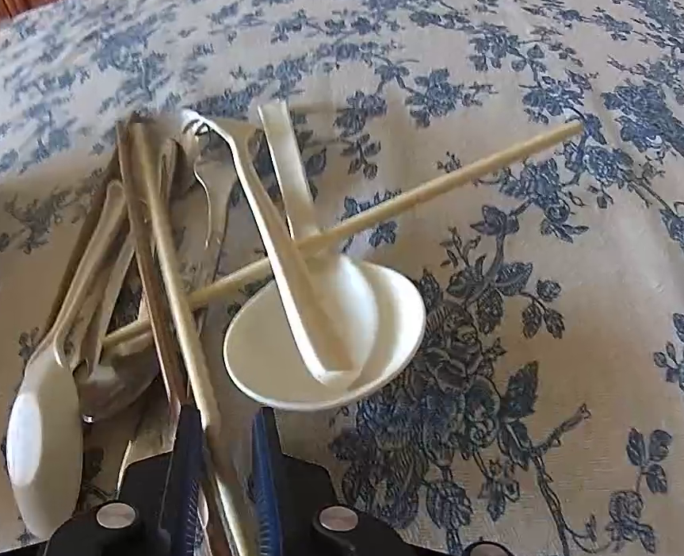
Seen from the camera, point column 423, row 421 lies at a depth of 5.1 in.
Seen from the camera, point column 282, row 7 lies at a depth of 13.2 in.
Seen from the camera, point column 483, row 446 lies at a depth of 4.8 in.
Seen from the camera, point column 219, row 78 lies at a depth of 10.7 in.
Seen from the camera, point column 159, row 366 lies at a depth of 5.6 in.
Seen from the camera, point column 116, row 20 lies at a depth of 16.1 in.
